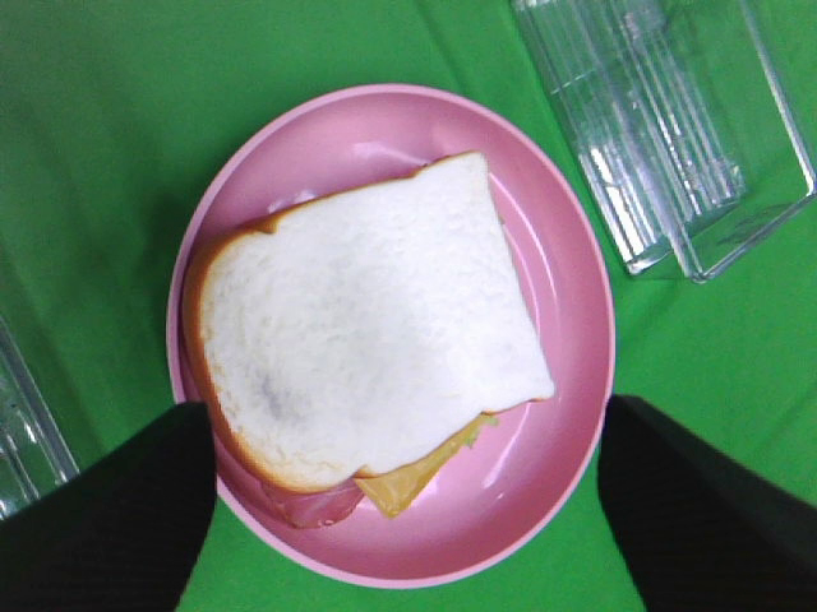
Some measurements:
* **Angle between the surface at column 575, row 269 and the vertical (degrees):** 38
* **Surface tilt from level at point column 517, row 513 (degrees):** 57
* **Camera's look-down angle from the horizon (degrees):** 62
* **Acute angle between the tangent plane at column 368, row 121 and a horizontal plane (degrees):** 50
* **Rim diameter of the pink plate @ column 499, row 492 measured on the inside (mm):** 202
